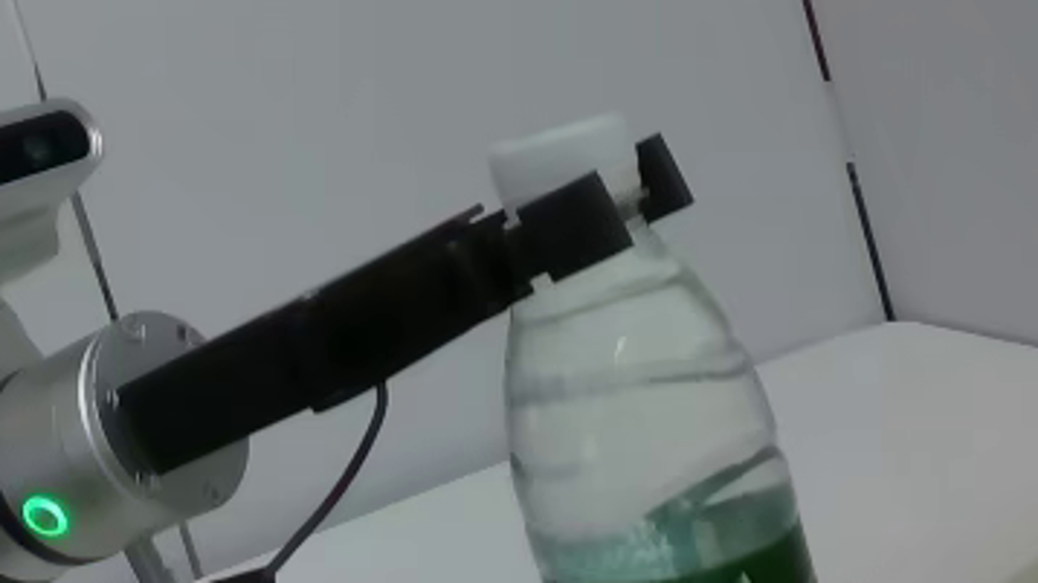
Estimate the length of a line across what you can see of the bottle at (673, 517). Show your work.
Actual size ≈ 6.0 cm
Edges: (535, 554), (793, 486)
Size in the image = √((793 - 535)² + (554 - 486)²) = 267 px
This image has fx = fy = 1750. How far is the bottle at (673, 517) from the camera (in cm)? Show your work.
Depth = focal length × actual size / size in the image = 1750 × 6.0 / 267 = 39.3 cm
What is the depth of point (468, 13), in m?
0.900
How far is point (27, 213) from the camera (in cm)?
52.5
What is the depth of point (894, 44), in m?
0.879
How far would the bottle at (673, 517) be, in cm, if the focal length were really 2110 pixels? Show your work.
Depth = focal length × actual size / size in the image = 2110 × 6.0 / 267 = 47.4 cm
